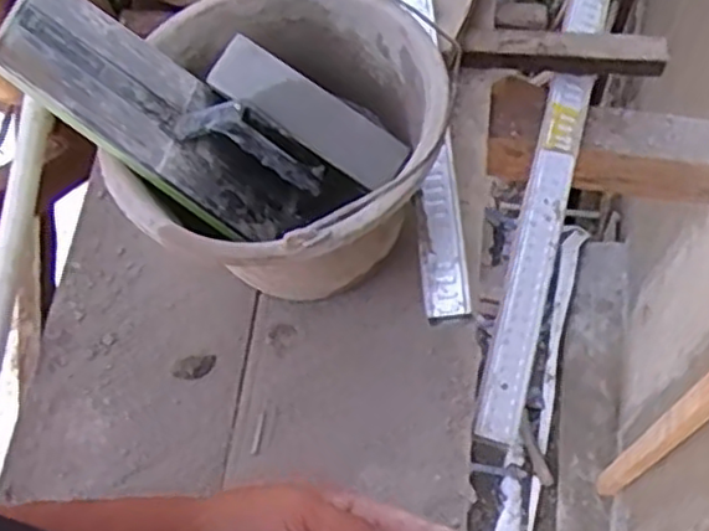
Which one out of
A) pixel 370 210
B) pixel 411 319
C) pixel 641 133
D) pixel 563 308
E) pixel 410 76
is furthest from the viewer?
pixel 563 308

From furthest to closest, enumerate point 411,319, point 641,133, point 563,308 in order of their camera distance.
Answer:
point 563,308
point 641,133
point 411,319

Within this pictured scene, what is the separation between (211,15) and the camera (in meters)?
0.66

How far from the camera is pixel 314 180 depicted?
2.078ft

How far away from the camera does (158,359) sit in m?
0.69

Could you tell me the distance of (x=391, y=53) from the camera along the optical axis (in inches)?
25.18

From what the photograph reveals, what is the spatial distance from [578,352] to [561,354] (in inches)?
1.95

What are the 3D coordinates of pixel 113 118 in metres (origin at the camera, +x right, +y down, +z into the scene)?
(-0.168, -0.103, 0.571)

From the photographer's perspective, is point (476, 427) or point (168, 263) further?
point (168, 263)

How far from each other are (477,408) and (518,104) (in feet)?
1.08

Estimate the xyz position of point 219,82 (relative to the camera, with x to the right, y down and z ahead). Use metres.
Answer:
(-0.104, -0.141, 0.630)

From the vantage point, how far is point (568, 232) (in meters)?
2.78

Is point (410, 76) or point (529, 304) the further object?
point (529, 304)

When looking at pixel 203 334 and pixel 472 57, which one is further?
pixel 472 57

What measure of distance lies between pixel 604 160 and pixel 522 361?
24.0 cm

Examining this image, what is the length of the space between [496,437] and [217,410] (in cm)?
22.9

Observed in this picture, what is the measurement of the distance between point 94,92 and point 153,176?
7.4 centimetres

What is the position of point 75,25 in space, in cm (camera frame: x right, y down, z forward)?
(-20.0, -17.2, 58.5)

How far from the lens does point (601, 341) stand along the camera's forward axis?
2.50 metres

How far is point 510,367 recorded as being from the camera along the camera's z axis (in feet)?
2.22

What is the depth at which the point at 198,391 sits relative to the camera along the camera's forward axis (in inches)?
26.78

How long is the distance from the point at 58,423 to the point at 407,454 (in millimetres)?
292

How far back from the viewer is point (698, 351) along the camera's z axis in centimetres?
162.3
